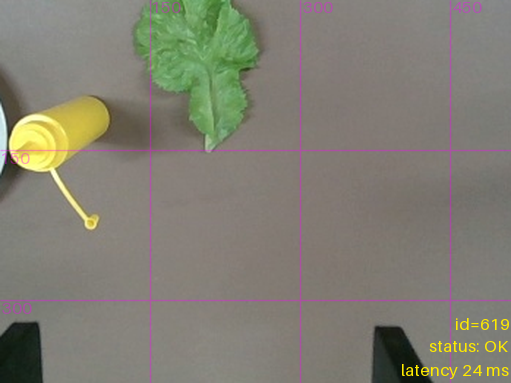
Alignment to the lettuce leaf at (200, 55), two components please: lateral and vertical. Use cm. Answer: left by 3.5 centimeters, up by 9.0 centimeters
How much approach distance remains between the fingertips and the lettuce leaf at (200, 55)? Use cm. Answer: 42.2 centimeters
